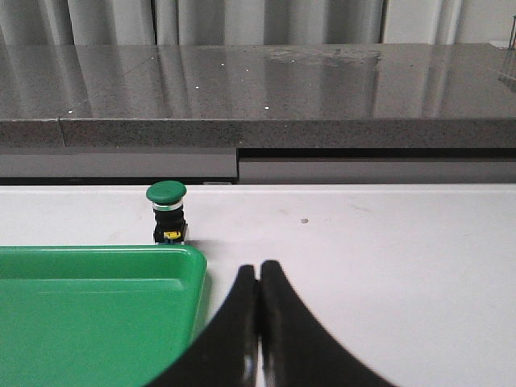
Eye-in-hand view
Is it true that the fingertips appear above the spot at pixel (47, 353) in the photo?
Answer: yes
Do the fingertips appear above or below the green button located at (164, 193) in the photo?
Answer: below
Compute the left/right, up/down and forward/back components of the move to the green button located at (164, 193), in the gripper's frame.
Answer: left 3.6 inches, then down 2.8 inches, then forward 10.0 inches
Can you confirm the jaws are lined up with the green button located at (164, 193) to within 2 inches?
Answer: no
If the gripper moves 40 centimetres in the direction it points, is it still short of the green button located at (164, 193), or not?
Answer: no
